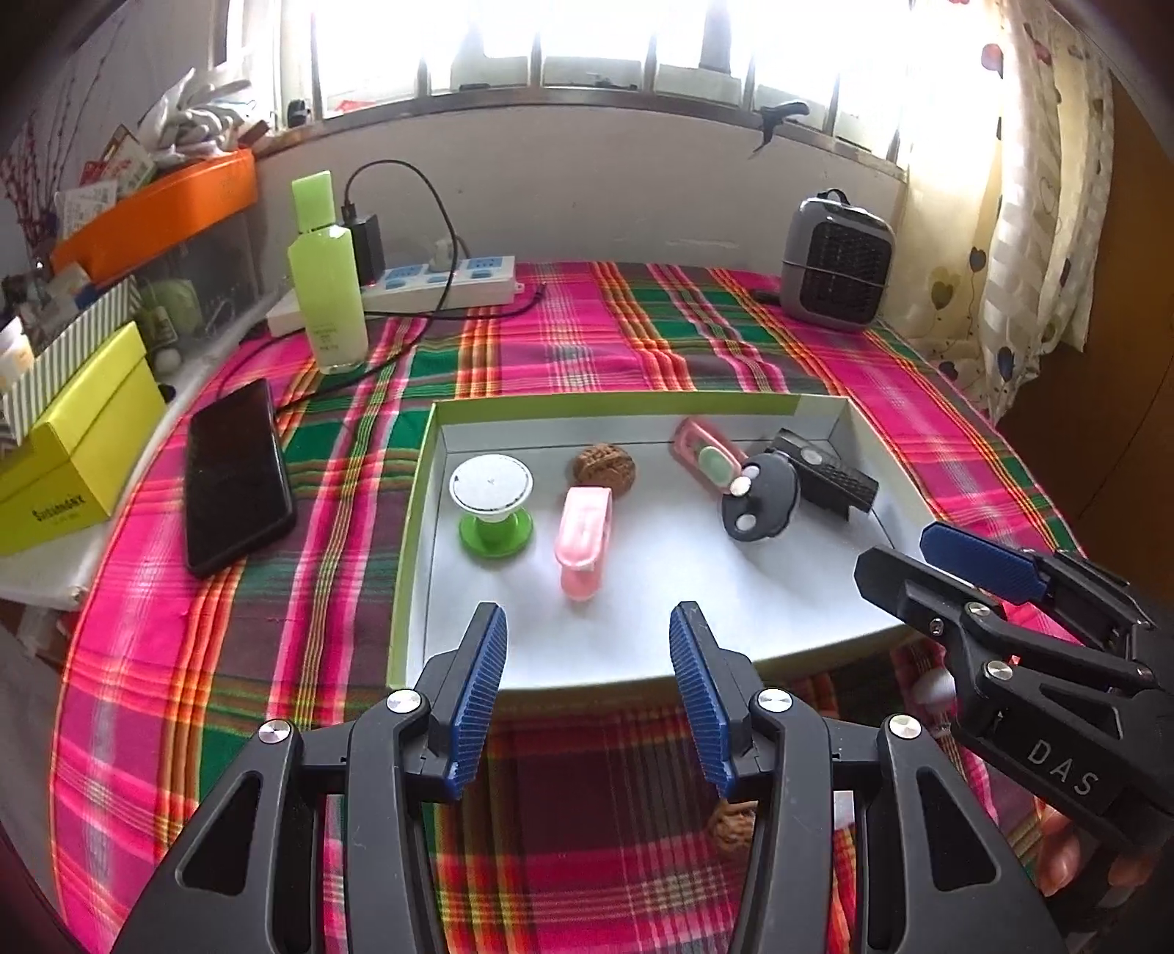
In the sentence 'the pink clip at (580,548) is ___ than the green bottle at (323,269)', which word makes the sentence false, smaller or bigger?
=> Bigger.
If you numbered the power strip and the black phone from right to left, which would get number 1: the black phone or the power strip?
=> The power strip.
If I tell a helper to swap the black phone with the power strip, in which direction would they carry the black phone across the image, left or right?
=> Right.
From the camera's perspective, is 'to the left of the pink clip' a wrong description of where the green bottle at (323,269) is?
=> No.
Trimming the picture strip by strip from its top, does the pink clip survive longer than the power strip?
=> Yes.
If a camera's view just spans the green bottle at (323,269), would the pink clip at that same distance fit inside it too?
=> Yes.
